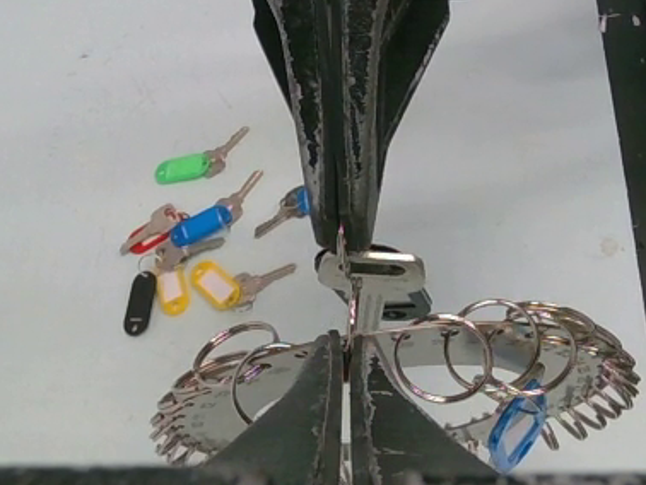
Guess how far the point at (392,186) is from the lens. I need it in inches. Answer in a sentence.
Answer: The point at (392,186) sits 19.0in from the camera.
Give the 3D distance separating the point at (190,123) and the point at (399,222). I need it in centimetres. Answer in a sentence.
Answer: distance from the point at (190,123) to the point at (399,222) is roughly 21.0cm
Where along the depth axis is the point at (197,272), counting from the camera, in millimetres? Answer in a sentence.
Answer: From where the picture was taken, the point at (197,272) is about 490mm away.
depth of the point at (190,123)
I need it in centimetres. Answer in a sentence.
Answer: From the lens, the point at (190,123) is about 56.7cm away.
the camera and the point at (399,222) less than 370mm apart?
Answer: no
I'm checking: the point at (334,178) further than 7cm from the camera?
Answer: yes
